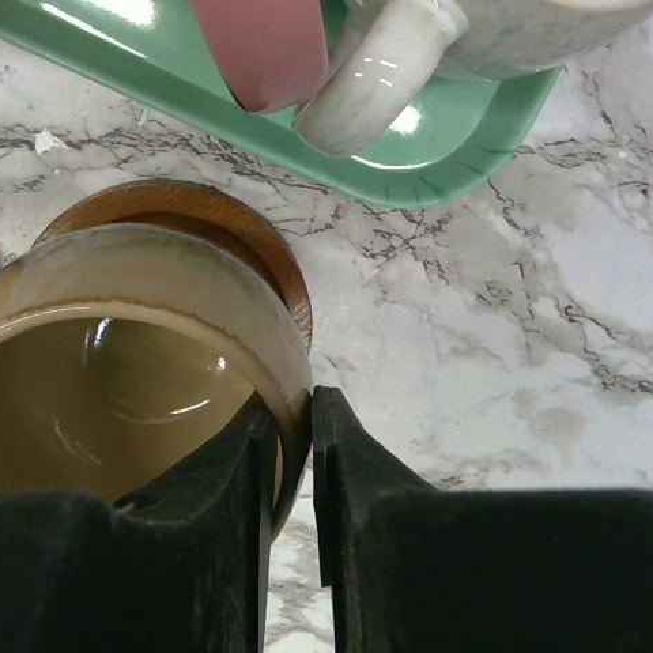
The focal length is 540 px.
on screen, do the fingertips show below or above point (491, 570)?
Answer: above
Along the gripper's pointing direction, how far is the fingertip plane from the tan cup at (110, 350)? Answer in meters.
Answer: 0.025 m
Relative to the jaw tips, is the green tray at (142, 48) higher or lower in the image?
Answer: higher
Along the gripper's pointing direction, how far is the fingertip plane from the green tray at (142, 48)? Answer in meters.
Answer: 0.101 m
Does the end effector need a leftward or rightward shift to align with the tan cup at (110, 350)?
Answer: left
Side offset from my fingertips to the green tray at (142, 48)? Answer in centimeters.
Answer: 5.0 cm to the left
